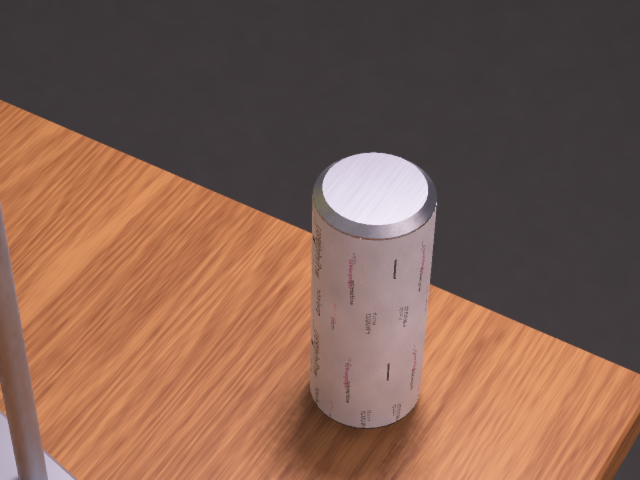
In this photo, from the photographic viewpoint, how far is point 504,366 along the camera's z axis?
799 millimetres

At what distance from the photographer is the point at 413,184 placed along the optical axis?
0.694 m

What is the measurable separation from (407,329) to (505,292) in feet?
3.567

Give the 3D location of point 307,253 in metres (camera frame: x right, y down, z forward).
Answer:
(-0.007, 0.007, 0.852)

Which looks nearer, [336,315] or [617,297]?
[336,315]

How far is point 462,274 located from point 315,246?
1125 millimetres

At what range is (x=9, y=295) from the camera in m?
0.640

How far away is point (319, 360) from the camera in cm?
74.9

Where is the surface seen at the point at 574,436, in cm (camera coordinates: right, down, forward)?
(12.0, 9.3, 76.9)

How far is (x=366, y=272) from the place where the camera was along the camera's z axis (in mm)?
691

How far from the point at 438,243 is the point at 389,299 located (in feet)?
3.781

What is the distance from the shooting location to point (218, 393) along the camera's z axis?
30.88 inches

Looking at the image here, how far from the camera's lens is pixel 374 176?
69.7 centimetres

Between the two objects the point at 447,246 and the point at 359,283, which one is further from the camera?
the point at 447,246

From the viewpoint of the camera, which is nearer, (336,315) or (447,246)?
(336,315)

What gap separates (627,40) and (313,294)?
1477 millimetres

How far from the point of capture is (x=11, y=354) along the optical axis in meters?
0.662
